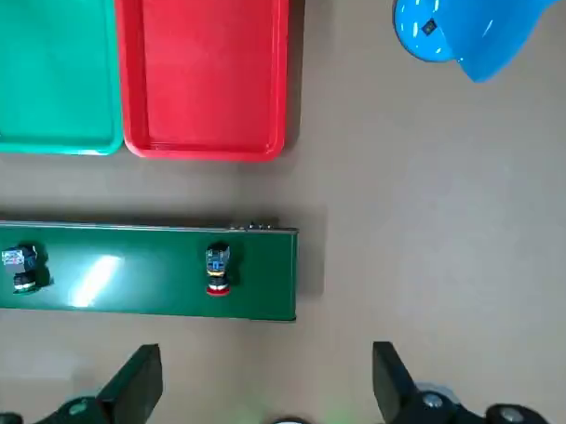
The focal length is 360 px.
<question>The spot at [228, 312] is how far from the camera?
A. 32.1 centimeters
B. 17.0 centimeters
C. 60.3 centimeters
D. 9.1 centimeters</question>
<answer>C</answer>
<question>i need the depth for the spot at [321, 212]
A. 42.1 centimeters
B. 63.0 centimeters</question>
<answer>B</answer>
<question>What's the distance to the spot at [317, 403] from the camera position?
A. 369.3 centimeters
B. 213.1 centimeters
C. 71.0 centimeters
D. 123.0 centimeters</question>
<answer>C</answer>
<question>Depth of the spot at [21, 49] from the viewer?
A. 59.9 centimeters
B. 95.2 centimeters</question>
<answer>A</answer>
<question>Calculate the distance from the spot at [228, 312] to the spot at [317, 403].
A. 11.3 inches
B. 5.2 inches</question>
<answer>A</answer>
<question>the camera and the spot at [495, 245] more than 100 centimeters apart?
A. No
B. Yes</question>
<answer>A</answer>
